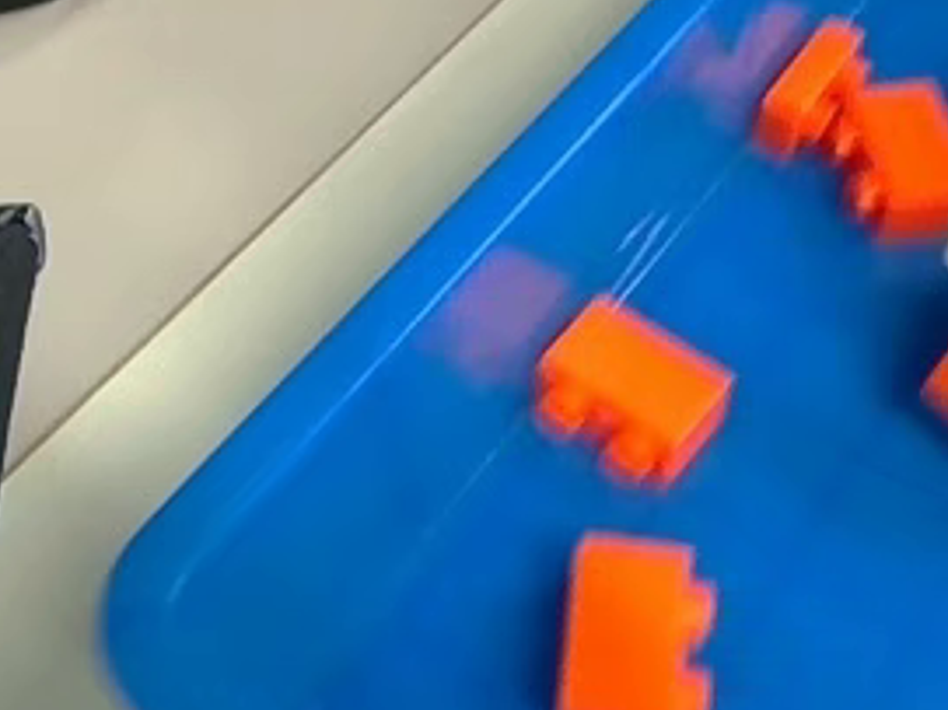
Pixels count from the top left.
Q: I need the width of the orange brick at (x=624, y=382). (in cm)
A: The orange brick at (x=624, y=382) is roughly 3.0 centimetres across.
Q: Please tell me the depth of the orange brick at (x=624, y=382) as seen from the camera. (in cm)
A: The depth of the orange brick at (x=624, y=382) is 23.5 centimetres.
